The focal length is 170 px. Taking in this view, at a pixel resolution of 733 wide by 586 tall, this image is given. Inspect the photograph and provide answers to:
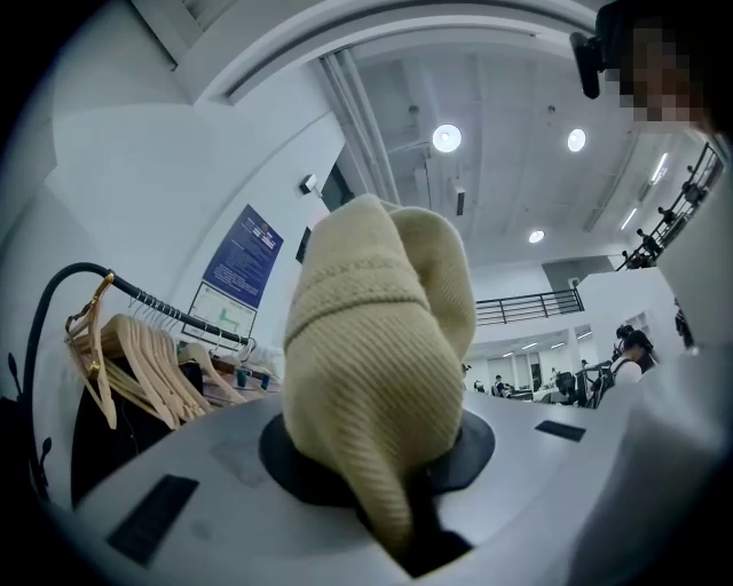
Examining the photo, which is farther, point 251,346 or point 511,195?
point 511,195

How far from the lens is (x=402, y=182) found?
3.641 metres

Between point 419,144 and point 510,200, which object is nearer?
point 419,144

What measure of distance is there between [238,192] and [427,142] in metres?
3.452

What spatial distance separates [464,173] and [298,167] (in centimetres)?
395.8

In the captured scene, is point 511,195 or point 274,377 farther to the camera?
point 511,195

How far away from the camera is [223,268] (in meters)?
0.614

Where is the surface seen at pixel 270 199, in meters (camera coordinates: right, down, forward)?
(-0.583, -0.557, 0.889)

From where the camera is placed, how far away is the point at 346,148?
2.302 meters

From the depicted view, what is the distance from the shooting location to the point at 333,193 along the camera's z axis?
269.1 cm

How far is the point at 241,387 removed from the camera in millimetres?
403

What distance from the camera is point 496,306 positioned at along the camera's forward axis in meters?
4.523

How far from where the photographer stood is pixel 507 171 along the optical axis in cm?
290.1

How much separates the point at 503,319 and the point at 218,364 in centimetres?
591.9

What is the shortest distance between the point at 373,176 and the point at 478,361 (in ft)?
23.199

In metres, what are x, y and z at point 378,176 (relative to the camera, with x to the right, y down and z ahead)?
(0.199, -2.220, 2.965)

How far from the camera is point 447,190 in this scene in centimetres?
354.5
